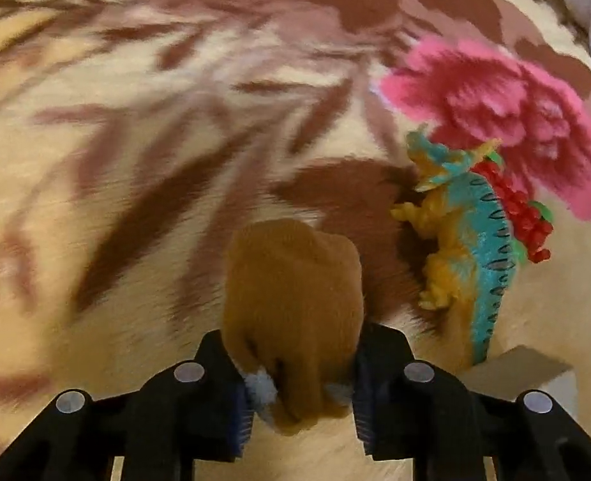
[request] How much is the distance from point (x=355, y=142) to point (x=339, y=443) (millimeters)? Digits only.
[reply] 136
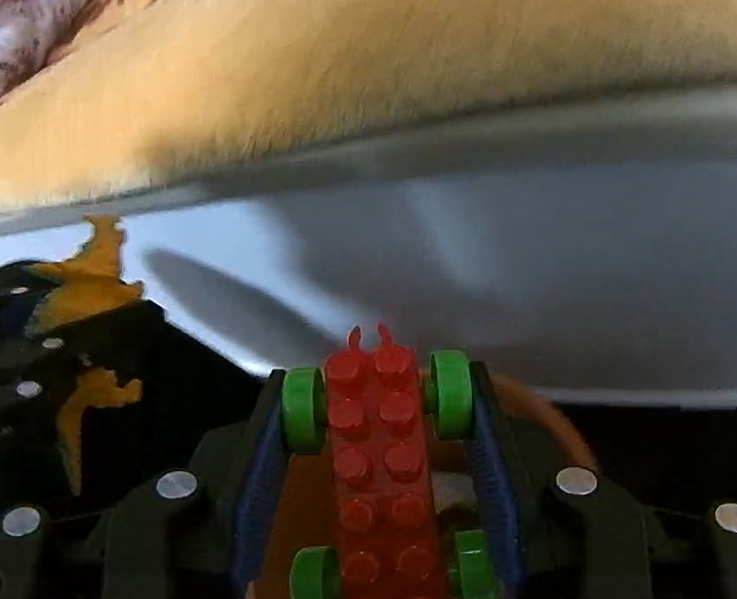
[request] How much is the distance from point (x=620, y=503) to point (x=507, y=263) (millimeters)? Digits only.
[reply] 259
